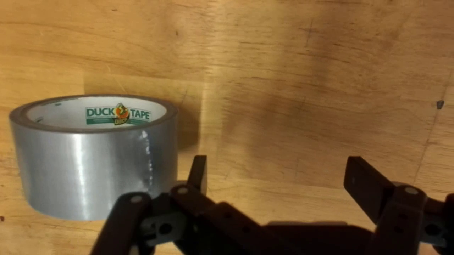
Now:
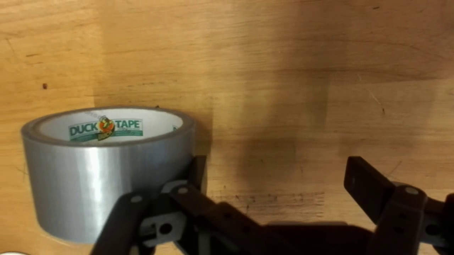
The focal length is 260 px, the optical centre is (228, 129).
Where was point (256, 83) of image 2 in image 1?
[26, 59]
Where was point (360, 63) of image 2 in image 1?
[106, 54]
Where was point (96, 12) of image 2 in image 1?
out of view
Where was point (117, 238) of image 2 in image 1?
on the gripper
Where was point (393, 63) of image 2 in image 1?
[130, 58]
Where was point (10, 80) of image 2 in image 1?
out of view
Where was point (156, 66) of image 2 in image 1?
out of view
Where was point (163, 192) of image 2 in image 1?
on the gripper
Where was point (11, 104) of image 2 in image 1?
out of view
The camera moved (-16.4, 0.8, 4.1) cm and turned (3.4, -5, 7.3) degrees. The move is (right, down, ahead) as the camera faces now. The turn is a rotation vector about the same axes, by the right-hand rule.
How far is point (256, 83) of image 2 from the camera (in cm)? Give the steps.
Match in image 1: (26, 59)
Lens distortion: small
Without the rotation = (26, 59) rotated by (-3.4, 5, -7.3) degrees = (56, 102)
Parallax in x = 56 - 256 = -200 px
Pixels from centre = 56 - 228 = -172 px
Depth = (focal length * move right - pixels from centre * move ahead) / parallax = (260 * (-16.4) - (-172) * 4.1) / (-200) = (-4264 - (-705.2)) / (-200) = -3558.8 / (-200) = 17.8 cm
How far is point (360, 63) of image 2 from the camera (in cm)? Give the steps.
Match in image 1: (106, 54)
Lens distortion: small
Without the rotation = (106, 54) rotated by (-3.4, 5, -7.3) degrees = (127, 87)
Parallax in x = 127 - 360 = -233 px
Pixels from centre = 127 - 228 = -101 px
Depth = (focal length * move right - pixels from centre * move ahead) / parallax = (260 * (-16.4) - (-101) * 4.1) / (-233) = (-4264 - (-414.1)) / (-233) = -3849.9 / (-233) = 16.5 cm
